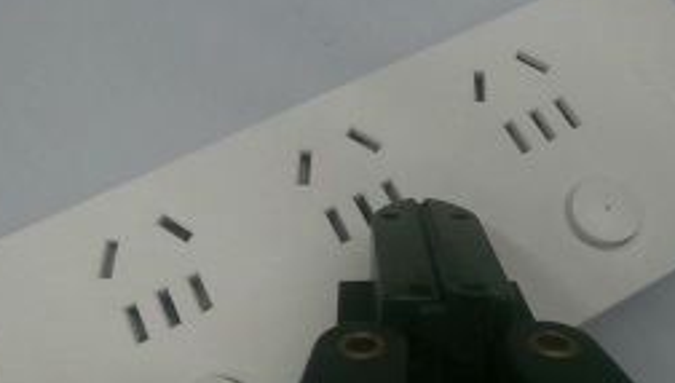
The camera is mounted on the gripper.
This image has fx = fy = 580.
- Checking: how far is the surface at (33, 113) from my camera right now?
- The depth is 6.4 inches.
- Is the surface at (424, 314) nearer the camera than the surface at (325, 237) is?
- yes
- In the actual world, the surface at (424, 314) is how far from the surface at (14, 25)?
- Straight line: 6.3 inches.
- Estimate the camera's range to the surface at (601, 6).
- Looks like 5.3 inches.
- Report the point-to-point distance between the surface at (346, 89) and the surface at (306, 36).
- Roughly 2.0 inches in a straight line.
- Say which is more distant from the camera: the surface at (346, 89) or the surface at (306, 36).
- The surface at (306, 36), by depth.
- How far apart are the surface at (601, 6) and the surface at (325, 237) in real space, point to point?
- Straight line: 3.3 inches.
